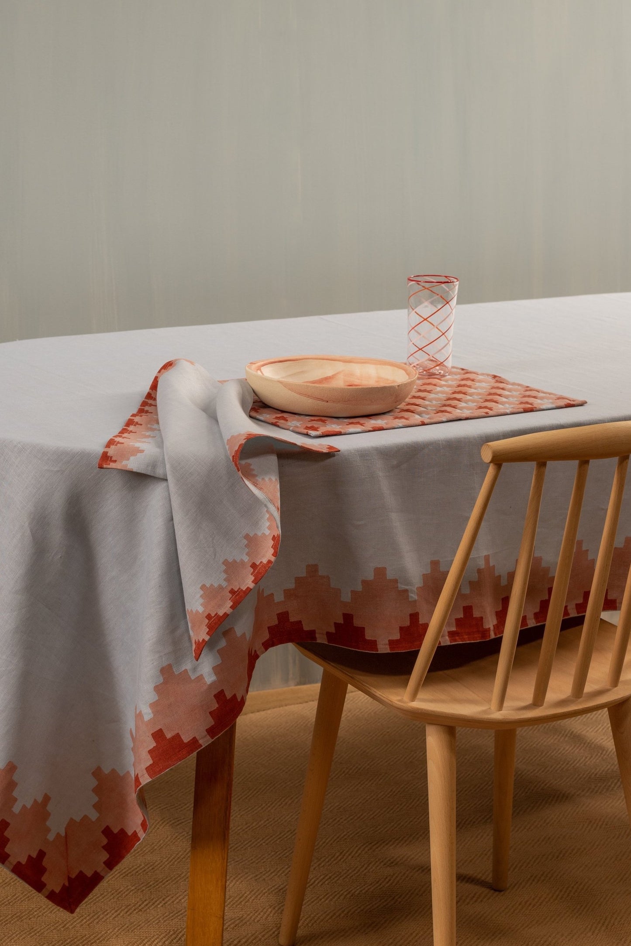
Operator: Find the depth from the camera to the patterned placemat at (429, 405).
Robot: Around 227.9 centimeters
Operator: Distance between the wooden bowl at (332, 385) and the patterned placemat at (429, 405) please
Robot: Around 14.8 centimeters
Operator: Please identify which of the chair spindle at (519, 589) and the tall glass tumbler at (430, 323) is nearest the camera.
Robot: The chair spindle
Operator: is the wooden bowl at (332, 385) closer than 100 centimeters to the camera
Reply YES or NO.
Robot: NO
